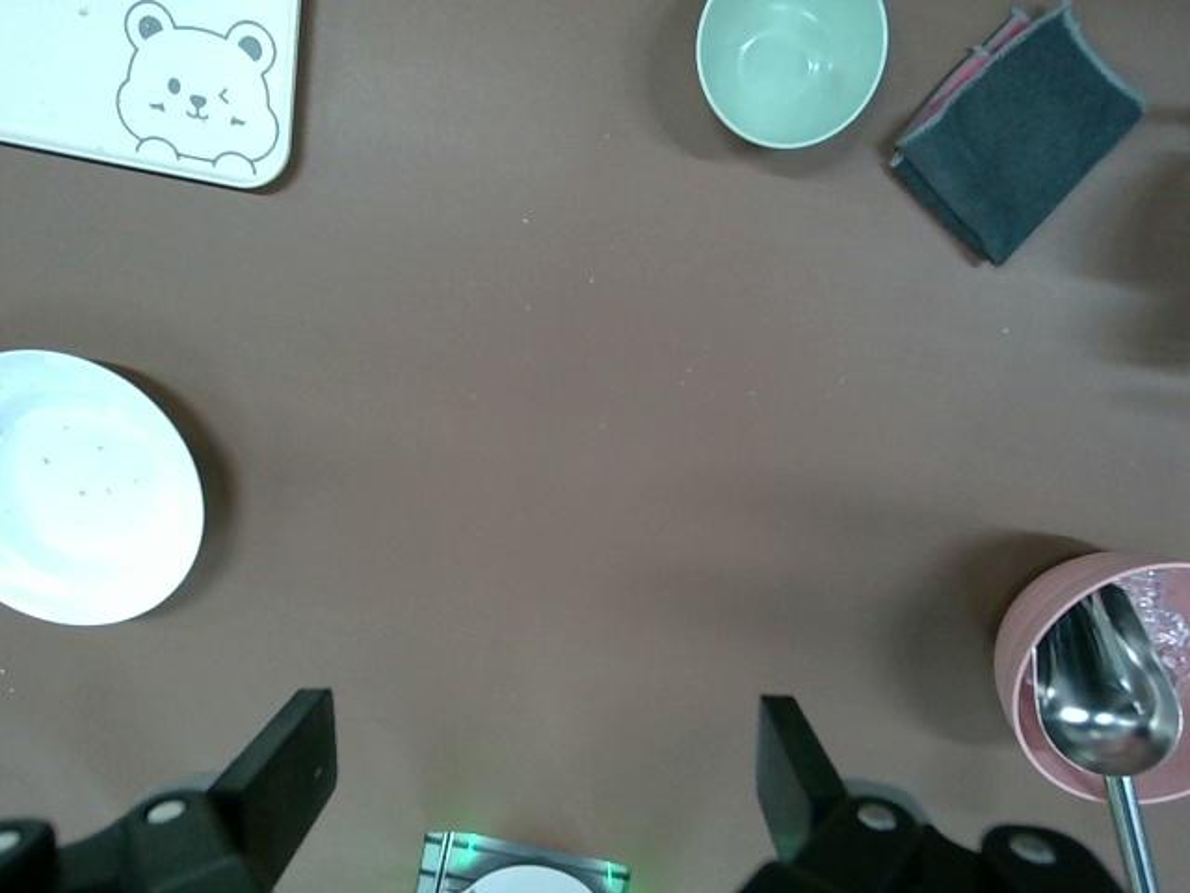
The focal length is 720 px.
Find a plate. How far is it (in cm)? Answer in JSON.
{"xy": [101, 492], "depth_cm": 58.3}
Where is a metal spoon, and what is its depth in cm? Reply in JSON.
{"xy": [1109, 707], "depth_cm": 54.3}
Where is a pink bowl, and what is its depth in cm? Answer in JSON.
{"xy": [1071, 581], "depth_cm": 52.5}
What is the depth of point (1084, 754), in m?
0.543
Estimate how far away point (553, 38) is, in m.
0.501
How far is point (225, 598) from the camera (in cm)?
61.6
